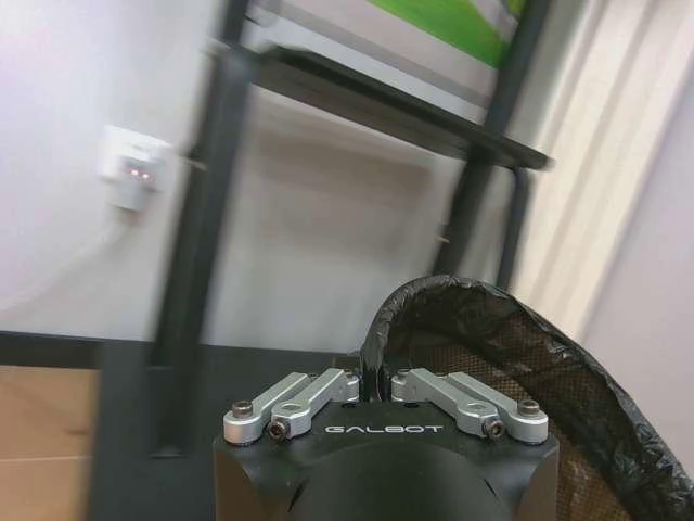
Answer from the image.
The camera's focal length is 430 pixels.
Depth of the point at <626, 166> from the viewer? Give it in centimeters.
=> 96.2
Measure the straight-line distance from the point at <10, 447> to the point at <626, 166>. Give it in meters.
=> 1.245
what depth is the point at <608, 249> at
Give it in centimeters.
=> 101.9
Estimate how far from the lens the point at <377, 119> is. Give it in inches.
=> 27.0
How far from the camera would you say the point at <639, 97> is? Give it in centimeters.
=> 91.6
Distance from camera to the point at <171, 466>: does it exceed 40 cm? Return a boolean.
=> True
